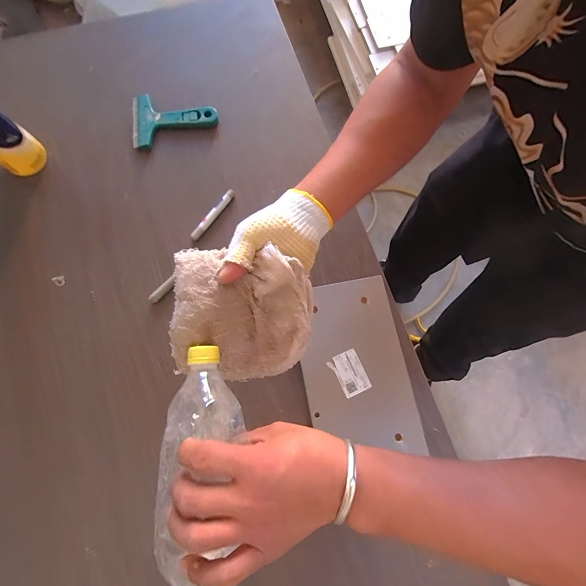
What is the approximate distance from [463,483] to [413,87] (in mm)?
390

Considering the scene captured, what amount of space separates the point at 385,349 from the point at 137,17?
2.418 feet

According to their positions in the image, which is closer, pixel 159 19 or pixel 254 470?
pixel 254 470

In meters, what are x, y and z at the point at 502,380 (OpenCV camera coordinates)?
(0.755, 0.316, 1.058)

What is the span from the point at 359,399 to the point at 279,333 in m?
0.174

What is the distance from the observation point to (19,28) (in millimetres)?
1395

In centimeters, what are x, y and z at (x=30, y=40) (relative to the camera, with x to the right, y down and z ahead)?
(-44.7, -43.1, 50.0)

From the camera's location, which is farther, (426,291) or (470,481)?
(426,291)

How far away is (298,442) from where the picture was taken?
0.239 meters

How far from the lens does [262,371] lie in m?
0.344

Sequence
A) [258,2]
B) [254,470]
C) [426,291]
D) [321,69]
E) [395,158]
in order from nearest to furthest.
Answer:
[254,470] → [395,158] → [258,2] → [426,291] → [321,69]

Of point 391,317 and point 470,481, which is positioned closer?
point 470,481

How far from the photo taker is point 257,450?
228 millimetres

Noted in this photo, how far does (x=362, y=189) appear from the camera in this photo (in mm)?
355

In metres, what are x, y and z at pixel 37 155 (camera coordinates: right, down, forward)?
(-0.408, -0.220, 0.469)

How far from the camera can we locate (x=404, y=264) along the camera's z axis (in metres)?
0.809

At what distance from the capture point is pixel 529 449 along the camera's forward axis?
1.057 m

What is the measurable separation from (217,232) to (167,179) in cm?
12.9

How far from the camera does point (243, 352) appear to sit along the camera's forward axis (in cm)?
32.7

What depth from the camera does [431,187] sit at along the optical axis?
612 millimetres

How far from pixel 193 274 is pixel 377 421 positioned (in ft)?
1.039

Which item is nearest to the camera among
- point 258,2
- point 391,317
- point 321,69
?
point 391,317

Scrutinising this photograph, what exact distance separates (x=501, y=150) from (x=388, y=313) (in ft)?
1.048
